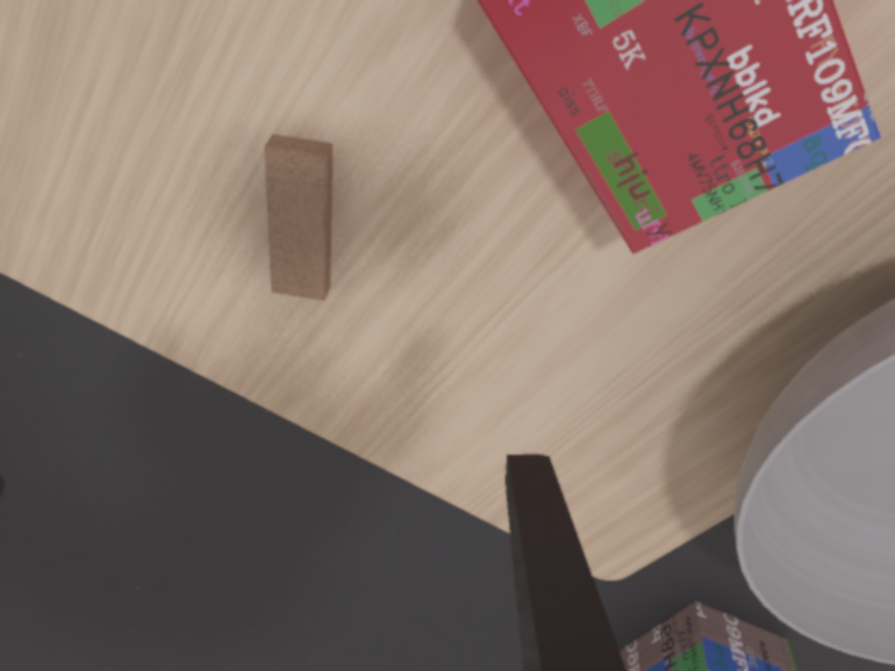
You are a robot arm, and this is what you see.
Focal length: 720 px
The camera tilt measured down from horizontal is 50 deg.
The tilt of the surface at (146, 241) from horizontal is 0 deg.
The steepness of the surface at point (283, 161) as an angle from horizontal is 0 deg.
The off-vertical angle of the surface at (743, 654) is 0 deg.
